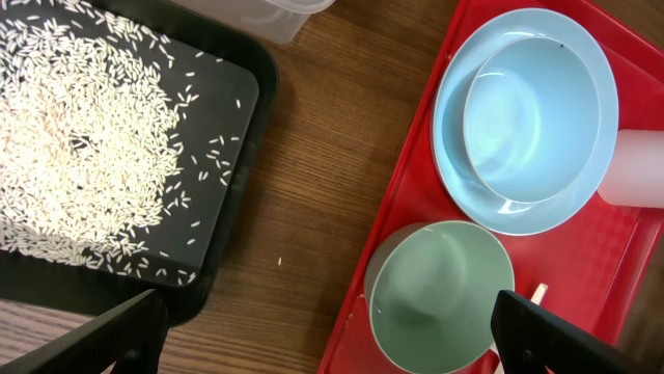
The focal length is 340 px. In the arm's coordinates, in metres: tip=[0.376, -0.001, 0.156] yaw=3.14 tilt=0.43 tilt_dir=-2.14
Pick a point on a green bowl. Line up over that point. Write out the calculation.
Green bowl: pixel (439, 270)
Going straight down, the gripper lands at: (278, 211)
Offset right in the image ≈ 0.137 m
Offset up in the image ≈ -0.056 m
Image right, in the arm's axes = (cos(yaw), sin(yaw)) = (cos(3.14), sin(3.14)) = (-1.000, 0.002)
Image up, in the arm's axes = (-sin(yaw), cos(yaw)) = (-0.002, -1.000)
Move = offset right * image right + offset up * image up = 0.137 * (-1.000, 0.002) + (-0.056) * (-0.002, -1.000) = (-0.137, 0.056) m
Goal = tip + move = (0.376, -0.001) + (-0.137, 0.056) = (0.239, 0.055) m
Distance to move = sqrt((-0.137)^2 + 0.056^2) = 0.148 m
Already lined up (within 0.02 m)? 0.148 >= 0.02, so no
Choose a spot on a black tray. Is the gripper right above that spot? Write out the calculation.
Black tray: pixel (75, 289)
Going straight down, the gripper lands at: (278, 211)
Offset right in the image ≈ -0.130 m
Offset up in the image ≈ -0.042 m
Image right, in the arm's axes = (cos(yaw), sin(yaw)) = (cos(3.14), sin(3.14)) = (-1.000, 0.002)
Image up, in the arm's axes = (-sin(yaw), cos(yaw)) = (-0.002, -1.000)
Move = offset right * image right + offset up * image up = -0.130 * (-1.000, 0.002) + (-0.042) * (-0.002, -1.000) = (0.130, 0.042) m
Goal = tip + move = (0.376, -0.001) + (0.130, 0.042) = (0.506, 0.041) m
Distance to move = sqrt(0.130^2 + 0.042^2) = 0.137 m
Lined up (within 0.02 m)? 0.137 >= 0.02, so no
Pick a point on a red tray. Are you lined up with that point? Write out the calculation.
Red tray: pixel (586, 258)
Going straight down, the gripper lands at: (278, 211)
Offset right in the image ≈ 0.307 m
Offset up in the image ≈ -0.059 m
Image right, in the arm's axes = (cos(yaw), sin(yaw)) = (cos(3.14), sin(3.14)) = (-1.000, 0.002)
Image up, in the arm's axes = (-sin(yaw), cos(yaw)) = (-0.002, -1.000)
Move = offset right * image right + offset up * image up = 0.307 * (-1.000, 0.002) + (-0.059) * (-0.002, -1.000) = (-0.307, 0.060) m
Goal = tip + move = (0.376, -0.001) + (-0.307, 0.060) = (0.069, 0.059) m
Distance to move = sqrt((-0.307)^2 + 0.060^2) = 0.313 m
Lined up (within 0.02 m)? 0.313 >= 0.02, so no
